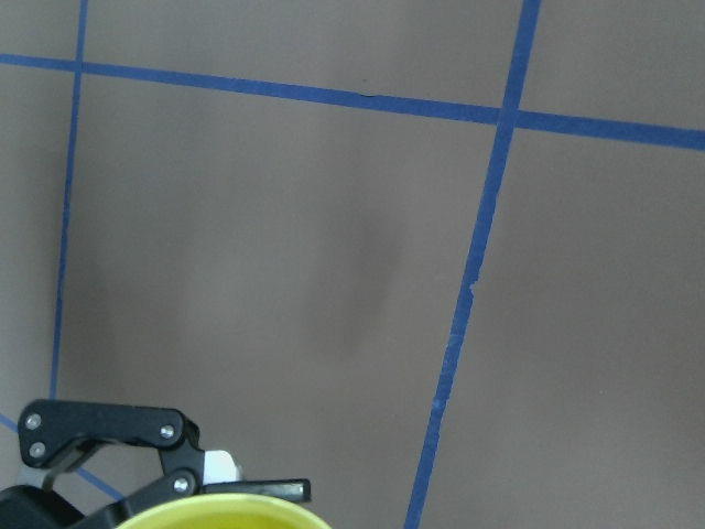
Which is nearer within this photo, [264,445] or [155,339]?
[264,445]

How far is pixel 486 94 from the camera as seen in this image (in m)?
0.309

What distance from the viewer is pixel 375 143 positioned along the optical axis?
1.129 ft

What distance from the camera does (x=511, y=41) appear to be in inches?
11.79

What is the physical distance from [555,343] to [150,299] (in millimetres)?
337

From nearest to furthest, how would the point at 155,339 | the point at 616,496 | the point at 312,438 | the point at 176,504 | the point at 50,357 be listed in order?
the point at 176,504 < the point at 616,496 < the point at 312,438 < the point at 155,339 < the point at 50,357

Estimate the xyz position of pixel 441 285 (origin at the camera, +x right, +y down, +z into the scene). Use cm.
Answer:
(5.8, 1.4, 33.1)

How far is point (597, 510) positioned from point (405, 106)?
0.894ft

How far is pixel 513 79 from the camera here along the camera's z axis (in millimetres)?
301

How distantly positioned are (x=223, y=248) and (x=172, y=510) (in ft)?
0.854

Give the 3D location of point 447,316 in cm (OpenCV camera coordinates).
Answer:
(6.3, 3.4, 33.1)

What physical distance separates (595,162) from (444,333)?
136 mm

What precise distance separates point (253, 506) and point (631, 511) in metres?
0.231

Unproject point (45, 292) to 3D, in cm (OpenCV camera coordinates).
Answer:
(-31.4, 3.0, 52.5)

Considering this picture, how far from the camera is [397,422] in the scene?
13.93 inches

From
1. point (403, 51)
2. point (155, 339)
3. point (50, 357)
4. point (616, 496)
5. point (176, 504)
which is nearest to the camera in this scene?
point (176, 504)

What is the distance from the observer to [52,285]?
1.700ft

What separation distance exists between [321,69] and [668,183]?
0.229 metres

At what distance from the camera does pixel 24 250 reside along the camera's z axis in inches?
21.06

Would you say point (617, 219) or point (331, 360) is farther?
point (331, 360)

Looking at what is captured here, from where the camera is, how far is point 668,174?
0.885 feet

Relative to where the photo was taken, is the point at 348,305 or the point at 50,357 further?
the point at 50,357

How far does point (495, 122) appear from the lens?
0.308m
